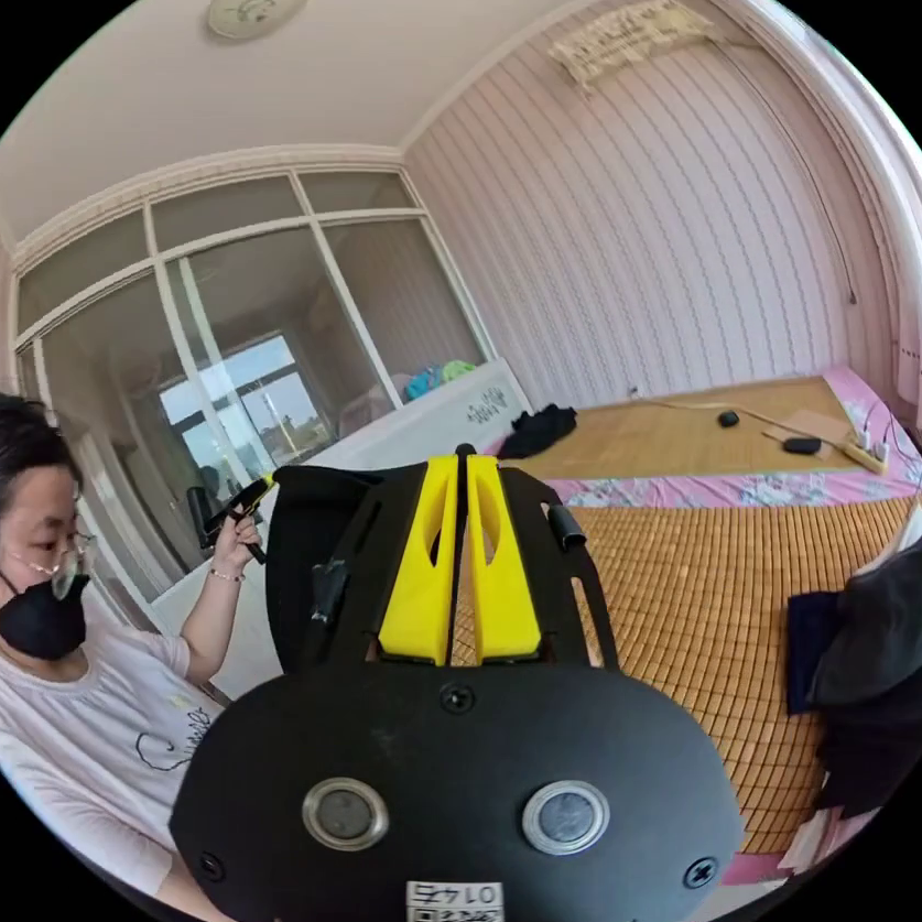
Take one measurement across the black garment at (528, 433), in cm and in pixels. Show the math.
Physical size: about 45.4 cm
Edge pixels: (504, 441), (575, 419)
Size in pixels = sqrt((575 - 504)^2 + (441 - 419)^2) = 74 px
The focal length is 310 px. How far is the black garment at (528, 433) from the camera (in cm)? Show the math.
Depth = focal length * physical size / size in pixels = 310 * 45.4 / 74 = 190.2 cm
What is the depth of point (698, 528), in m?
0.67
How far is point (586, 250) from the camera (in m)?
1.46
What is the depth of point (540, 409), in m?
2.21
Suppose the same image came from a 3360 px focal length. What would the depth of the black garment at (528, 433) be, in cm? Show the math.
Depth = focal length * physical size / size in pixels = 3360 * 45.4 / 74 = 2061.4 cm
